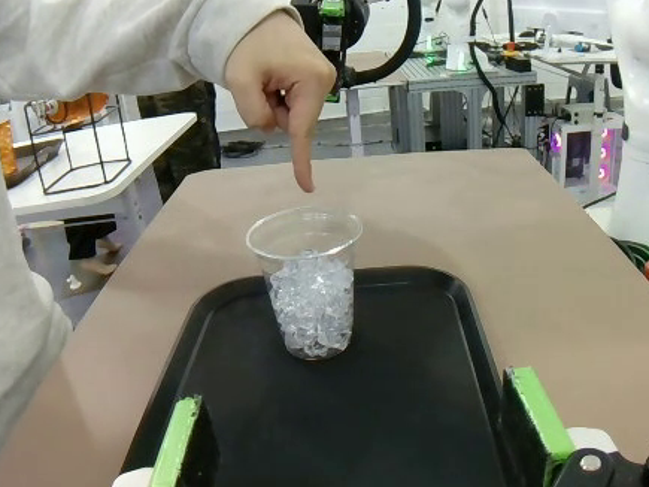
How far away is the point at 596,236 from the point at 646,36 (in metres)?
0.29

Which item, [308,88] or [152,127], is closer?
[308,88]

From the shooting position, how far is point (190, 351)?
0.47 metres

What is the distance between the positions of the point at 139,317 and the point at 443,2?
2.12 meters

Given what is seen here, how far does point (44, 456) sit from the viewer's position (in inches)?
14.38

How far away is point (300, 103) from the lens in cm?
41.3

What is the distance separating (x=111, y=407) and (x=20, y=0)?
1.277 feet

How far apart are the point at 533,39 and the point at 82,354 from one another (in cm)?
252.4

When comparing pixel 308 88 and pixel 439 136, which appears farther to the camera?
pixel 439 136

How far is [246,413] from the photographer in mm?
398

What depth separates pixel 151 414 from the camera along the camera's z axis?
1.260ft

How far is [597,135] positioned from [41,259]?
9.818 ft

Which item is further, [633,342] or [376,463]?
[633,342]

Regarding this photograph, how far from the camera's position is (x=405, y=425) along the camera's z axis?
37.1 centimetres

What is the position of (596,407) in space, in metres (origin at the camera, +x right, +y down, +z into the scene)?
(0.198, 0.122, 0.352)

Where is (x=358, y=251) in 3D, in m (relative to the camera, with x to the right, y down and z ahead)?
(0.039, 0.009, 0.612)

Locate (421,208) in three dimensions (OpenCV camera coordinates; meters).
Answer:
(0.125, -0.045, 0.690)

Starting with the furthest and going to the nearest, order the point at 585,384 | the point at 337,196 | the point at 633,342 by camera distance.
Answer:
the point at 337,196
the point at 633,342
the point at 585,384

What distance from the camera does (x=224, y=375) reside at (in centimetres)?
44.1

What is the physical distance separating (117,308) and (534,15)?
2369 mm

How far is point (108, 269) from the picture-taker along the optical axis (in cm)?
242.1

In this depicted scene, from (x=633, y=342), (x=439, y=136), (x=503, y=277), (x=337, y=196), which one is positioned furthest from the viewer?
(x=439, y=136)

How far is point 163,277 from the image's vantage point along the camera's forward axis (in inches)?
23.92
